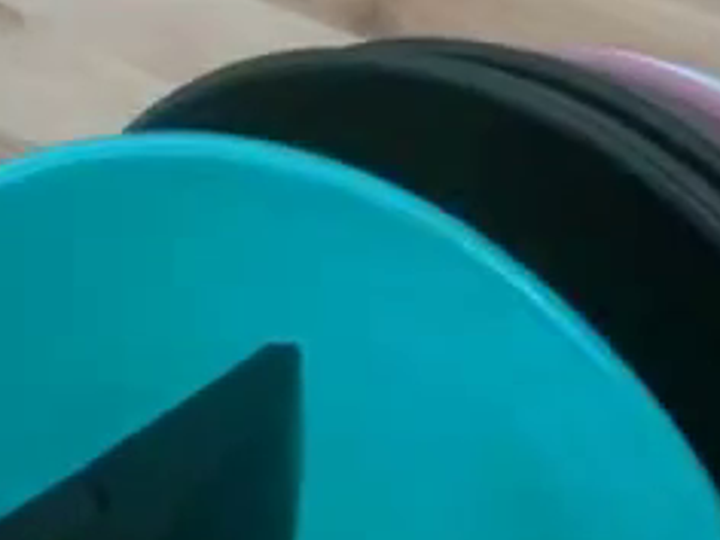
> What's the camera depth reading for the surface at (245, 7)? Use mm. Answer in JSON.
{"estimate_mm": 373}
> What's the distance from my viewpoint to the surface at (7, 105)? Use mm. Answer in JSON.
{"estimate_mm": 452}
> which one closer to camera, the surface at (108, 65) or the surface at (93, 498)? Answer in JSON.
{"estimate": "surface at (93, 498)"}
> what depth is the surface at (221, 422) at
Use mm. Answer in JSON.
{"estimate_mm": 85}
